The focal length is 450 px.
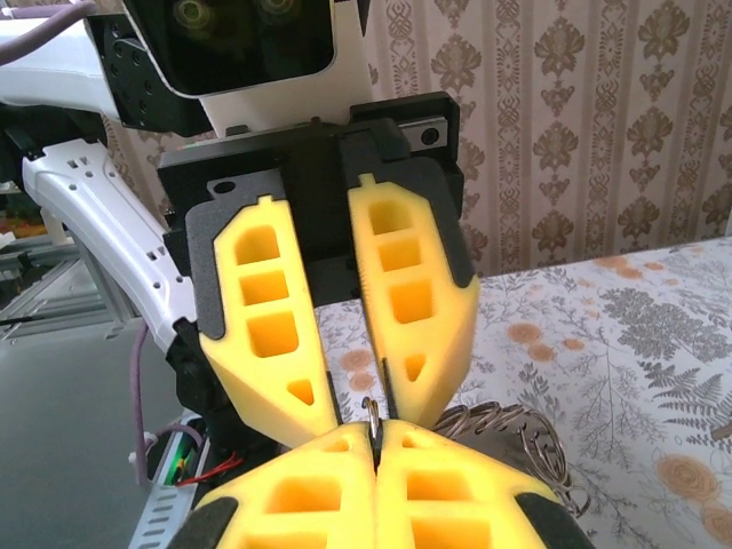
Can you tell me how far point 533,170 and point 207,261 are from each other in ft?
2.15

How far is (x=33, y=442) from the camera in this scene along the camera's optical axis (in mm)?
494

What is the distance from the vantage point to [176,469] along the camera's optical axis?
42.4 cm

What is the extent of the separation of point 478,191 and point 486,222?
54 millimetres

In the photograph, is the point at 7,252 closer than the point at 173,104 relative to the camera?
No

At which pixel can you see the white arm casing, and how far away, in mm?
(92, 207), 367 mm

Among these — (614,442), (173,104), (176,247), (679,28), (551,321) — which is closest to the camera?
(176,247)

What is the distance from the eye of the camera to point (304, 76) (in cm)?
11.7

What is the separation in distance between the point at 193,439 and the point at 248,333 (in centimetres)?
43.1

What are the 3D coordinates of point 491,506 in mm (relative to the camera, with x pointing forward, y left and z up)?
(60, -16, -31)

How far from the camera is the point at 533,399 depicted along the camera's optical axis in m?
0.44

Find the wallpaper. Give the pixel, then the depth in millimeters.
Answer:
[595,103], 637 millimeters

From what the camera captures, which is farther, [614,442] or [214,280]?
[614,442]

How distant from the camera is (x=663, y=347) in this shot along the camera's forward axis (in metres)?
0.47

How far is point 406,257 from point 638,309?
533 mm

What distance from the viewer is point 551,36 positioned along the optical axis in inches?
23.36

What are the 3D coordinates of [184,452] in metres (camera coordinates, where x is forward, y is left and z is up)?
(0.452, 0.188, -0.182)

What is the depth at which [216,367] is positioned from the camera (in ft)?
0.33

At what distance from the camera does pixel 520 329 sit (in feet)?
1.77
